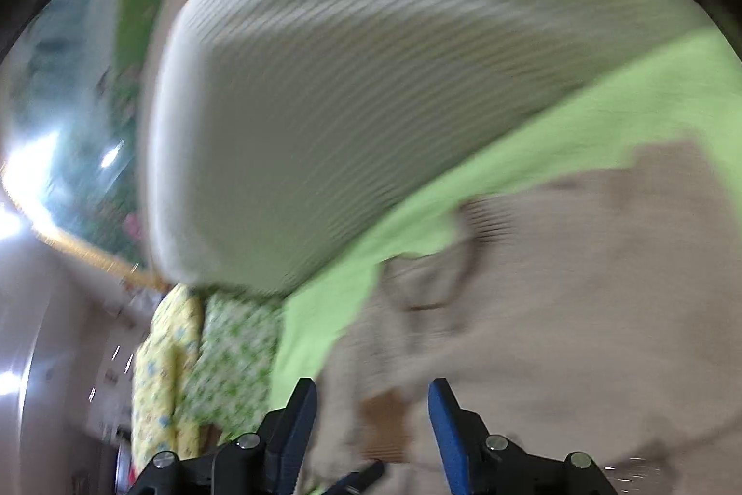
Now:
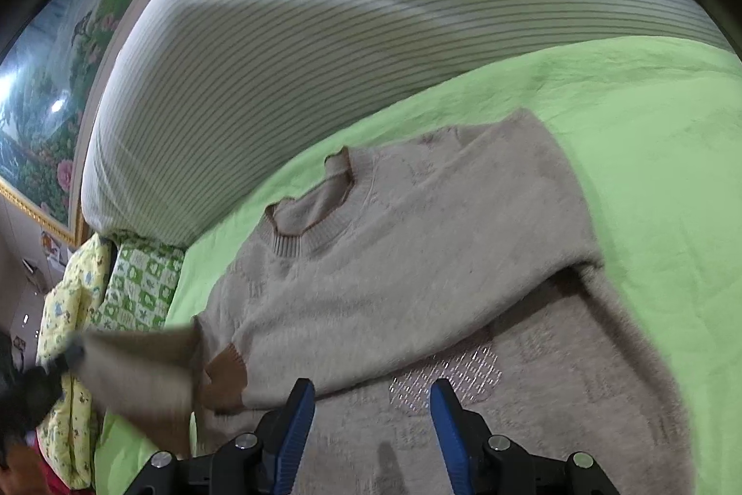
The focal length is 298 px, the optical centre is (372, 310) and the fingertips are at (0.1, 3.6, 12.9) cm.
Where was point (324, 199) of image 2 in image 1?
[456, 272]
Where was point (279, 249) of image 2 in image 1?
[405, 320]
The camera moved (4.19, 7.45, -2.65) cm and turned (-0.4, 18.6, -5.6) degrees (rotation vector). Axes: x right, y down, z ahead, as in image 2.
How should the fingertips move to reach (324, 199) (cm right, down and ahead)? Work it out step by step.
In image 1: (456, 272)
Lens distortion: too large to triangulate
Depth ≈ 28.9 cm
Right of the camera ≈ -4.9 cm
Down from the camera ≈ -11.4 cm
From the fingertips = (right, down, depth) - fingertips = (-4.9, -11.4, 28.9) - (0.1, 3.6, 12.9) = (-5.0, -15.0, 16.0) cm
Between the fingers? no
